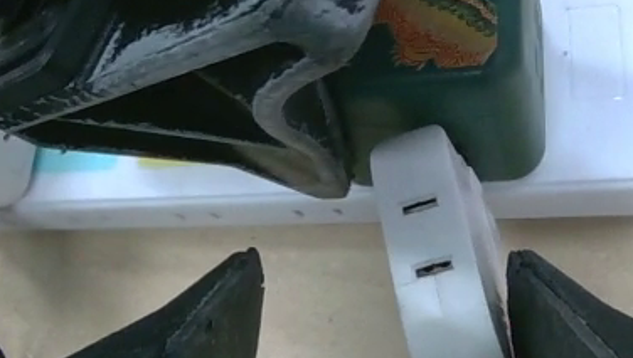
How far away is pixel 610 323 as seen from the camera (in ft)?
0.32

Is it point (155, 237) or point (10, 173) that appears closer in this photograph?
point (10, 173)

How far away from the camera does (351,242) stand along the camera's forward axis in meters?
0.24

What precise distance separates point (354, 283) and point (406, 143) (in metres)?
0.10

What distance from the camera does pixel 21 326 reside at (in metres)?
0.28

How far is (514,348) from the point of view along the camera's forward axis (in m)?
0.13

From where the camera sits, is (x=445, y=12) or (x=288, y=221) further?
(x=288, y=221)

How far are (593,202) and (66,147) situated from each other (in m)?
0.13

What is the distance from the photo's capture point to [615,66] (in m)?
0.19

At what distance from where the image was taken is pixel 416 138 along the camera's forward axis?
0.15 metres

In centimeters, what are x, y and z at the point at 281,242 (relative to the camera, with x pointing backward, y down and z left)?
(-24.9, 2.1, 1.1)

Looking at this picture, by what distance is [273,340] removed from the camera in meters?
0.24

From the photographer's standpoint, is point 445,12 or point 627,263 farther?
point 627,263

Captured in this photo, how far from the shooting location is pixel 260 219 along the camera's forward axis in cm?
23.8

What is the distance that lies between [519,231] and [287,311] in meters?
0.08

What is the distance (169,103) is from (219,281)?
36 mm

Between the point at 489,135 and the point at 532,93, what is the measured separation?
0.01 metres

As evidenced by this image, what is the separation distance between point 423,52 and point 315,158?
1.22 inches

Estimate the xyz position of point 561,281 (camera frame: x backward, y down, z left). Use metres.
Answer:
(-0.118, 0.017, -0.040)

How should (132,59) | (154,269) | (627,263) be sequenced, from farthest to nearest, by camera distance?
(154,269) → (627,263) → (132,59)

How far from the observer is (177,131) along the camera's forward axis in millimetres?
143

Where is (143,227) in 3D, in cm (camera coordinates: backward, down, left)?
(-25.8, 1.6, 5.8)

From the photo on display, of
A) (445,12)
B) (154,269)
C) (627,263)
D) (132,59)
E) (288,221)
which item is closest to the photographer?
(132,59)
